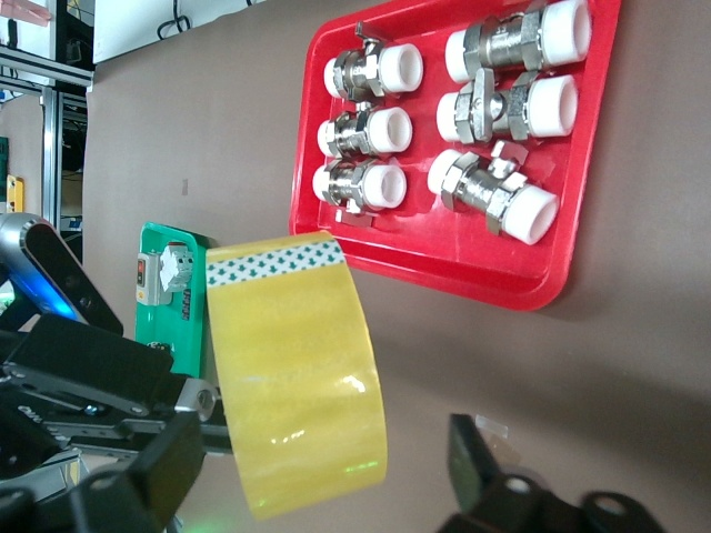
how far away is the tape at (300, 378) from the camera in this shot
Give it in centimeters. 14 centimeters.
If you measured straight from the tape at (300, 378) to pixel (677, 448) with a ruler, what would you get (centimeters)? 29 centimeters.
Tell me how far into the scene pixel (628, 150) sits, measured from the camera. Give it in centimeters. 30 centimeters.
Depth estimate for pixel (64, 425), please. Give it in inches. 9 inches.
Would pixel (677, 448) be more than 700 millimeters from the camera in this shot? No.
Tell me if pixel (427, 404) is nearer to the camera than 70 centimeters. Yes.
